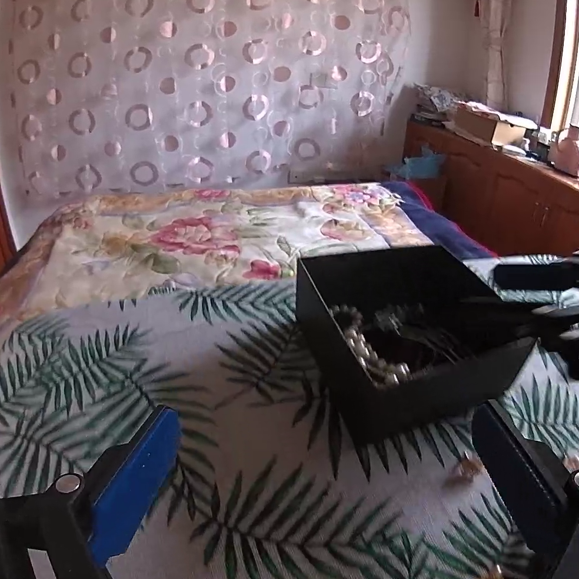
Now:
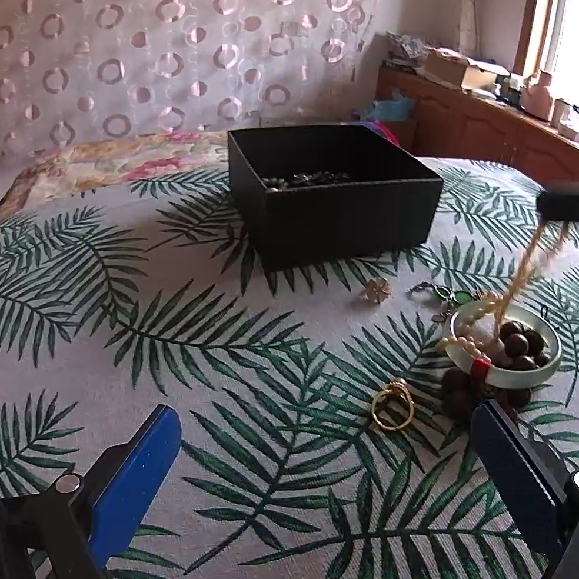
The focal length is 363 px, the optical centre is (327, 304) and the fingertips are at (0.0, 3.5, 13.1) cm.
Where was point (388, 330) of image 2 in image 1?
[482, 510]
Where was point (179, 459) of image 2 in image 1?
out of view
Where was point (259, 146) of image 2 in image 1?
[330, 274]
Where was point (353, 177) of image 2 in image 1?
[430, 314]
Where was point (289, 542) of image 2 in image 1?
out of view
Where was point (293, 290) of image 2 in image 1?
[387, 470]
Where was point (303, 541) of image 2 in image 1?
out of view
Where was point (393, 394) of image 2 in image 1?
out of view
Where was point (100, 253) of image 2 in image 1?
[157, 406]
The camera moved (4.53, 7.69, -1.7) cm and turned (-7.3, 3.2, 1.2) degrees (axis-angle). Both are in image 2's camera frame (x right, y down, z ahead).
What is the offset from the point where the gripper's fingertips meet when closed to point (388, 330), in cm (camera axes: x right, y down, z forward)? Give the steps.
In image 1: (482, 510)
Lens distortion: too large to triangulate
Estimated depth: about 20.1 cm
Right of the camera = (x - centre x) * depth / focal length = (388 - 327) * 20.1 / 363 = 3.4 cm
Down from the camera = (y - centre y) * depth / focal length = (330 - 304) * 20.1 / 363 = 1.4 cm
Offset = (right, down, depth) - fingertips = (3.4, 1.4, 20.1) - (0.0, 3.5, 13.1) = (3.4, -2.1, 7.0) cm
Would closing now pinch that exact spot? no
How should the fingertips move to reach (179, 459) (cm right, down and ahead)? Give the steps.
In image 1: out of view, so can't triangulate
Estimated depth: about 13.3 cm
Right of the camera: about -6.2 cm
Down from the camera: about 6.5 cm
Offset = (right, down, depth) - fingertips = (-6.2, 6.5, 13.3) - (0.0, 3.5, 13.1) = (-6.2, 3.0, 0.2) cm
Would closing now pinch that exact spot? no
